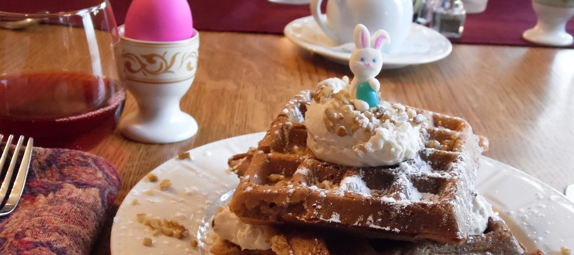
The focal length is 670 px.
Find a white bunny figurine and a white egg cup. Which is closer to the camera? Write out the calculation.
White bunny figurine: pixel (366, 67), depth ≈ 32.1 cm
White egg cup: pixel (157, 87), depth ≈ 42.6 cm
Compare the depths: 32.1 < 42.6
Closer: white bunny figurine
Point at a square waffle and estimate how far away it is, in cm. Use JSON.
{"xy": [344, 203], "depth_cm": 30.4}
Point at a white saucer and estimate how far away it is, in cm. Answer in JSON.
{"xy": [406, 56], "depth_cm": 58.3}
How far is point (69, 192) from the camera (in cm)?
33.5
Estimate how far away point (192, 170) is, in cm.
39.1
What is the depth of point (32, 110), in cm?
36.0
